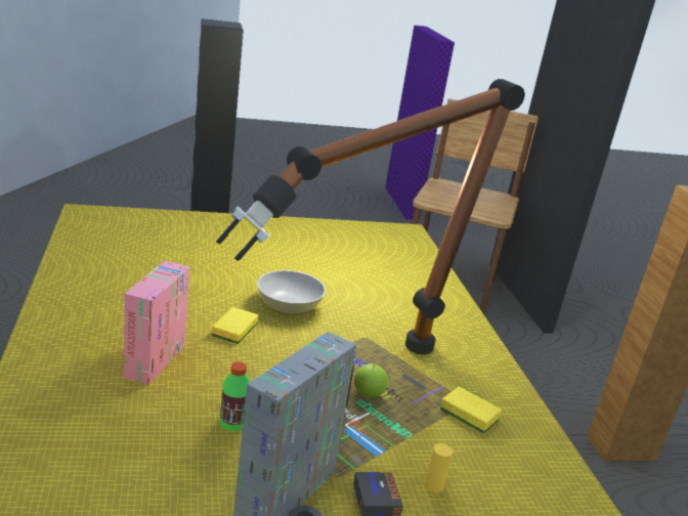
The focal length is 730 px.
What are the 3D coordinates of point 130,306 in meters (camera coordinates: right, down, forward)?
(-0.430, 0.098, 1.466)

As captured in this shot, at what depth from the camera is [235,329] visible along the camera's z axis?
173.3 cm

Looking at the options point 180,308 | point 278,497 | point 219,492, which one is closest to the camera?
point 278,497

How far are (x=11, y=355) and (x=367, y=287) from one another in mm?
951

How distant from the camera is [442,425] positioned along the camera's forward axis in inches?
61.32

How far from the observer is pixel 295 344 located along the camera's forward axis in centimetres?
175.9

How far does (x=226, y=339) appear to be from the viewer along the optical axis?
172.8cm

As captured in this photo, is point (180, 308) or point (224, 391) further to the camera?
point (180, 308)

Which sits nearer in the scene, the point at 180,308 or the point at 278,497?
the point at 278,497

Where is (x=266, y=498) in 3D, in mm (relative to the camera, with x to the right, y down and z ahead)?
(-122, 380, 1159)

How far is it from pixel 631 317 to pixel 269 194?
58.37 inches

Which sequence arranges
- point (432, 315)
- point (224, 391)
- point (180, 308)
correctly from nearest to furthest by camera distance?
point (224, 391)
point (180, 308)
point (432, 315)

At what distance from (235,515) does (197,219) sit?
1293 mm

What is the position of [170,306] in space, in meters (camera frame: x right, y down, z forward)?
(-0.368, 0.103, 1.546)

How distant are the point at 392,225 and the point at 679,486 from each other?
128.7 centimetres

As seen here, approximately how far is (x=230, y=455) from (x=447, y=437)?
45.2 cm

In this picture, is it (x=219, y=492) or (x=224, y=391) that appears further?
(x=224, y=391)

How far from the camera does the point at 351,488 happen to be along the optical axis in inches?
52.95

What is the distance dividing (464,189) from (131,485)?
933 mm

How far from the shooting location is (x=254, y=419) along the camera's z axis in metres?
1.117

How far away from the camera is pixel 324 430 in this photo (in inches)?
49.61

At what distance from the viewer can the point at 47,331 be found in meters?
1.656

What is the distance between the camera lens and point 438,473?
1349 mm
